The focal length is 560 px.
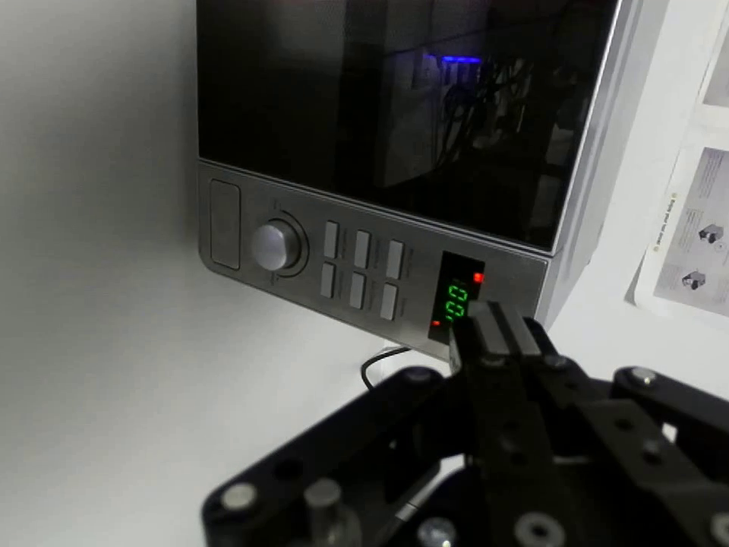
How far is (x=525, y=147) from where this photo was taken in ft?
0.85

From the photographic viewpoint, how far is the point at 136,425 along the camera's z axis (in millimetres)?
448

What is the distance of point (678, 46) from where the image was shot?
1.769ft

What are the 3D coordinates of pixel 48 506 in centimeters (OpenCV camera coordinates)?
(-21.7, 16.1, 39.9)

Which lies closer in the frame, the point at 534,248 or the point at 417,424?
the point at 417,424

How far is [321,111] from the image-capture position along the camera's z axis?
31.6 centimetres

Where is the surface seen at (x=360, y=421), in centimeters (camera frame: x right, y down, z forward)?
(-0.1, 2.8, 10.6)

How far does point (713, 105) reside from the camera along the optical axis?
535mm

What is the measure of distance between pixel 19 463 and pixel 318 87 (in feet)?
0.99

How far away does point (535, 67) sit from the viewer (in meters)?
0.25

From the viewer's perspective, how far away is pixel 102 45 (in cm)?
33.7

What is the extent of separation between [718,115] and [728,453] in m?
0.55

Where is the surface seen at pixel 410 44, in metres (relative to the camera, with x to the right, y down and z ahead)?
(0.023, -0.115, 0.278)

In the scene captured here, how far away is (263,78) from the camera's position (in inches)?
13.14

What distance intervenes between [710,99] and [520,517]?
23.61 inches

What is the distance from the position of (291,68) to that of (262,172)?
0.07 meters

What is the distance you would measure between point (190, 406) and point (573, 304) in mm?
456

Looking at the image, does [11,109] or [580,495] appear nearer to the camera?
[580,495]

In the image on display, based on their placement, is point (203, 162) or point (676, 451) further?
point (203, 162)

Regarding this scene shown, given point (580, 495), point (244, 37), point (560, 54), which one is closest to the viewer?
point (580, 495)

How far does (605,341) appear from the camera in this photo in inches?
26.32

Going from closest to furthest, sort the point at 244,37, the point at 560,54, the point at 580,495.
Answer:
the point at 580,495 < the point at 560,54 < the point at 244,37

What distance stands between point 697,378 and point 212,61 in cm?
60.5
